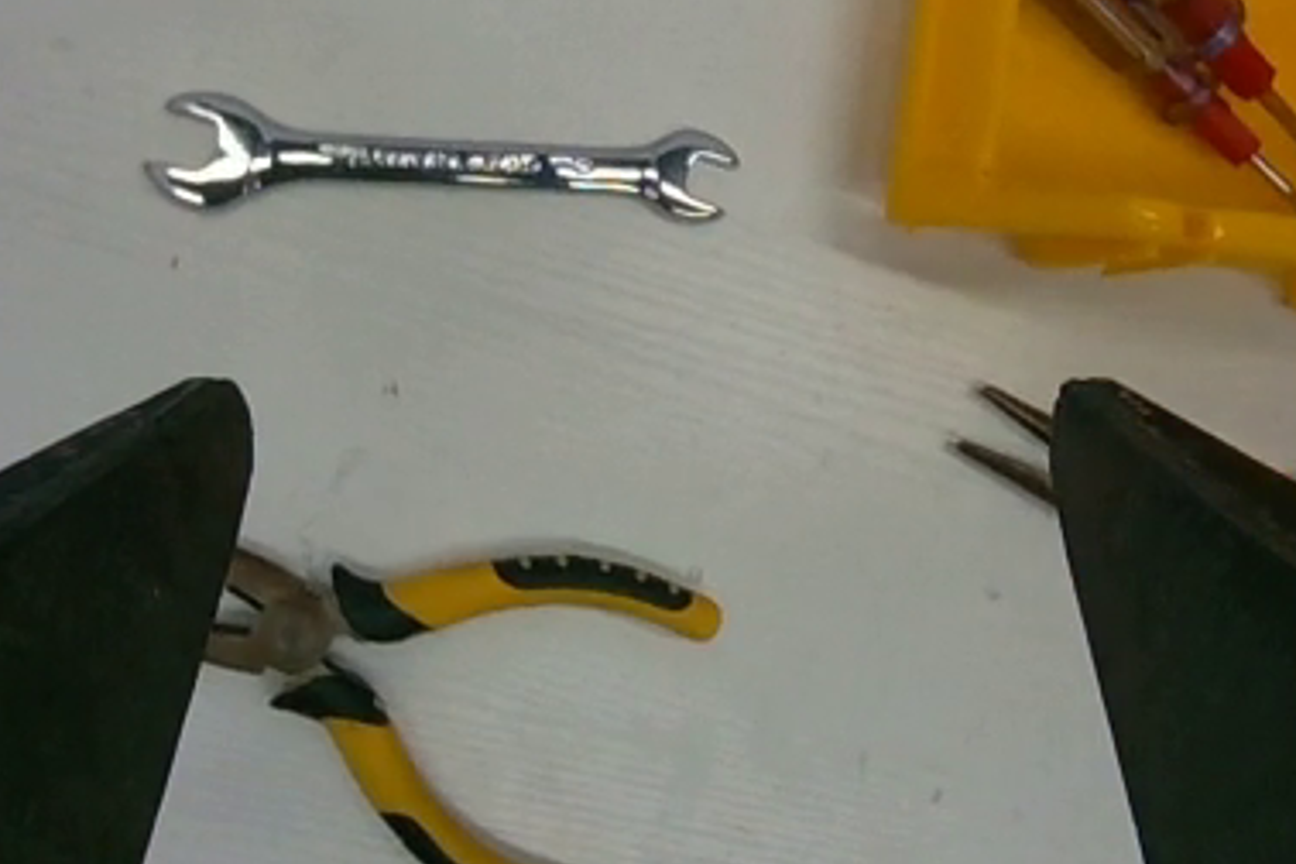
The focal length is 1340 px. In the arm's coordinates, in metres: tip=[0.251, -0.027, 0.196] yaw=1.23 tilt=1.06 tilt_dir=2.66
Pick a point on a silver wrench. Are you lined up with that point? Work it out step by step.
Silver wrench: at (444, 156)
Where the gripper would land if lowered vertically: (487, 444)
Error right in the image: about -0.013 m
Error up in the image: about 0.074 m
Image right, in the arm's axes = (cos(yaw), sin(yaw)) = (cos(1.23), sin(1.23)) = (0.334, 0.942)
Image up, in the arm's axes = (-sin(yaw), cos(yaw)) = (-0.942, 0.334)
Move = error right * image right + error up * image up = -0.013 * (0.334, 0.942) + 0.074 * (-0.942, 0.334) = (-0.074, 0.012) m
Goal = tip + move = (0.251, -0.027) + (-0.074, 0.012) = (0.177, -0.015) m
Length of the move = sqrt((-0.074)^2 + 0.012^2) = 0.075 m
Lined up (within 0.02 m)? 0.075 >= 0.02, so no
